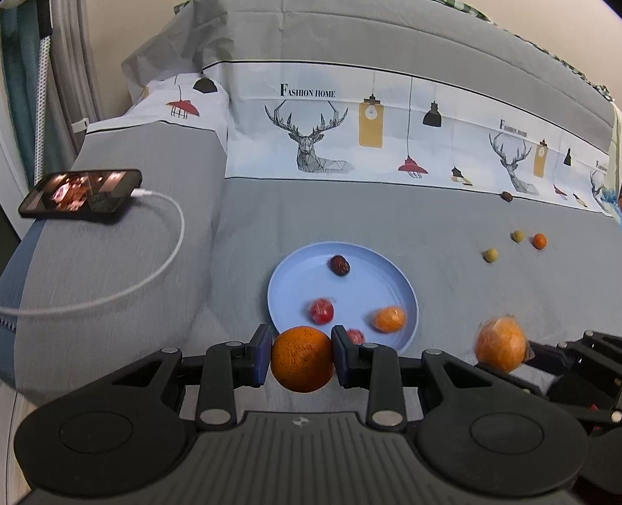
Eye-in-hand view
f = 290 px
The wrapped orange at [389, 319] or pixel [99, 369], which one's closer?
pixel [99, 369]
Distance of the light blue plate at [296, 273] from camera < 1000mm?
yes
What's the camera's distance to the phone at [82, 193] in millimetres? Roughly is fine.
approx. 238mm
